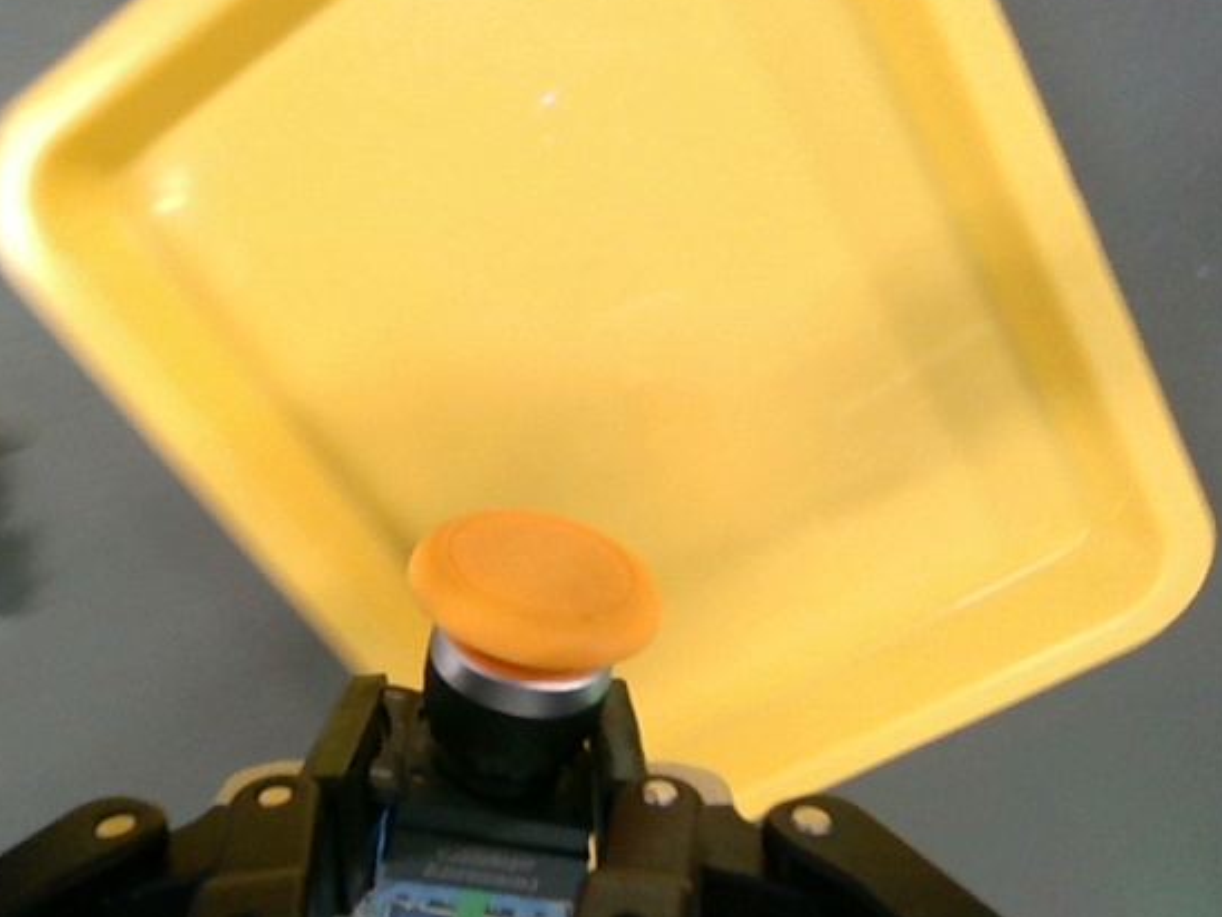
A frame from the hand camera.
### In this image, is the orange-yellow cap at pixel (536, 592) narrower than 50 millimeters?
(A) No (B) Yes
B

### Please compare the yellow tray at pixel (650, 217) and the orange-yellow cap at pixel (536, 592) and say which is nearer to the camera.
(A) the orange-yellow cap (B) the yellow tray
A

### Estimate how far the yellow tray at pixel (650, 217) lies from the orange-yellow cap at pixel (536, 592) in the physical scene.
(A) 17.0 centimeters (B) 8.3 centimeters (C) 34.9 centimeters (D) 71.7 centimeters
A

